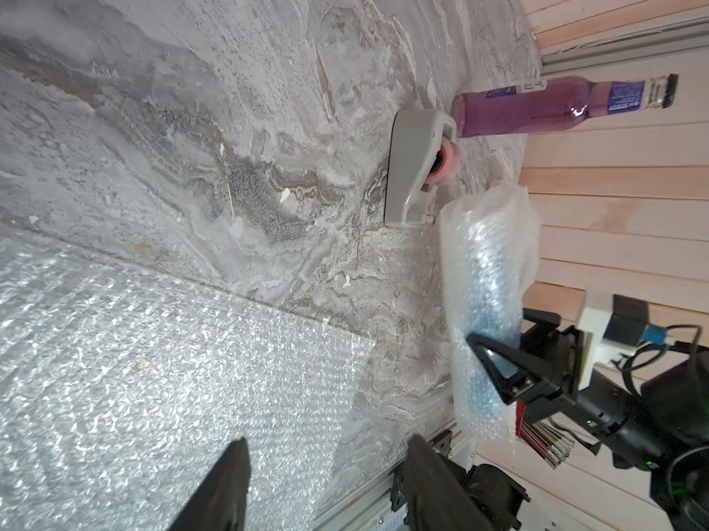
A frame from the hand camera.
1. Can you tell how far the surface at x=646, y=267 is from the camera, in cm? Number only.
68.2
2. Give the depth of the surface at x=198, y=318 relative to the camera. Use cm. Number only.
22.7
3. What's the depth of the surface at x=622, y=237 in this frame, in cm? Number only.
70.2
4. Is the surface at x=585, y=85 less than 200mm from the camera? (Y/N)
N
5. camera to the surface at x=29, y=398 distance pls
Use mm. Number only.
161
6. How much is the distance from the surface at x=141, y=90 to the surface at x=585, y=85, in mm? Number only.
425
